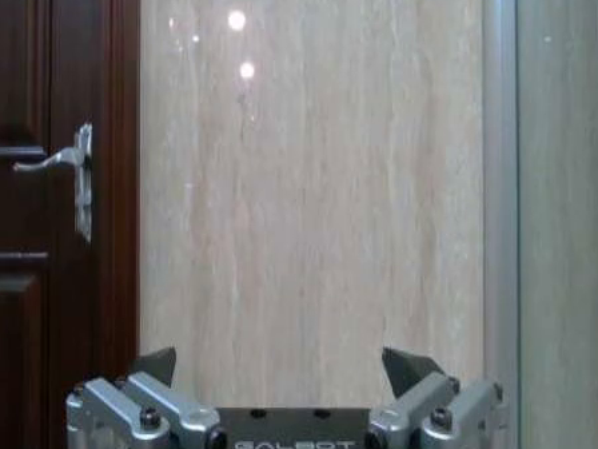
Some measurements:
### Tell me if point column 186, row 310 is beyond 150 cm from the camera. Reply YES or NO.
NO

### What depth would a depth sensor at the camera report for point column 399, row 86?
approx. 65.8 cm

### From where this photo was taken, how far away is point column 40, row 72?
approx. 70.8 cm

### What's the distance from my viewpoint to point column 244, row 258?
approx. 63.7 cm

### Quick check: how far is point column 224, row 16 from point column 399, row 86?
approx. 27.2 cm

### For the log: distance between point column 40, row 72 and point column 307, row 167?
approx. 48.2 cm

